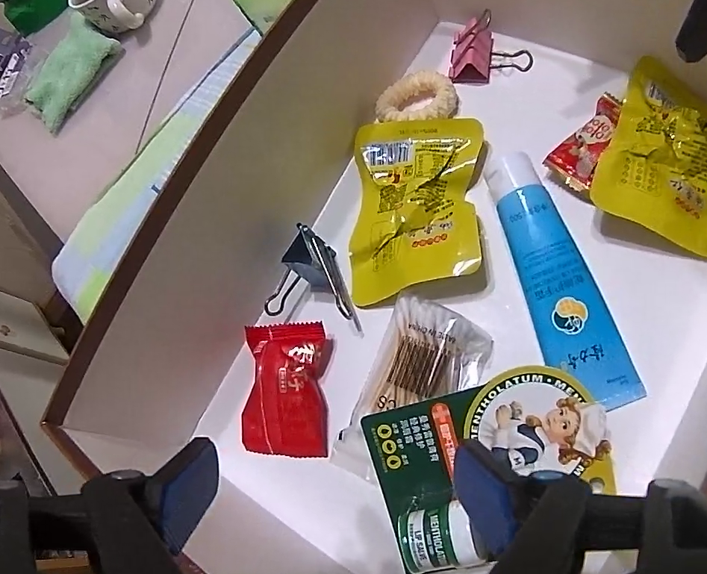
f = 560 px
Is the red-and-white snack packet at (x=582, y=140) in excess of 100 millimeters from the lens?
yes
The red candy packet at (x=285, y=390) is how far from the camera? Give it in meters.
about 0.296 meters
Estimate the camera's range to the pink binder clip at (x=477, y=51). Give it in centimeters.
about 32.4 centimeters
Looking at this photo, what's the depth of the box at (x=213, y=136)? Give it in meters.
about 0.250 meters
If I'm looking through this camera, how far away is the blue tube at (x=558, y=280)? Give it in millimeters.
about 262 millimeters
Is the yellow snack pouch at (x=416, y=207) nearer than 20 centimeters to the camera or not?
no
